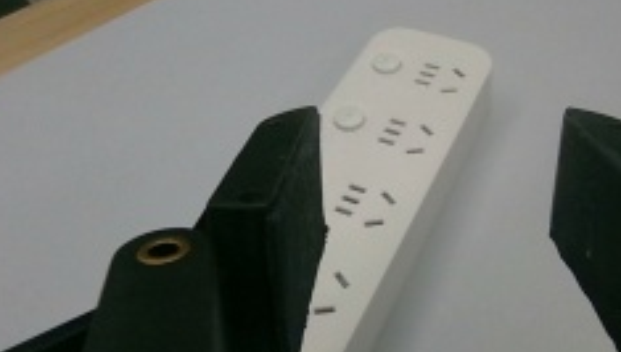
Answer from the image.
depth of the point at [442, 138] -> about 25.8 cm
Compute the depth of the point at [93, 329] in camera coordinates. -> about 6.6 cm
Point to a power strip, then give the depth in cm. -> [402, 191], 24.3 cm
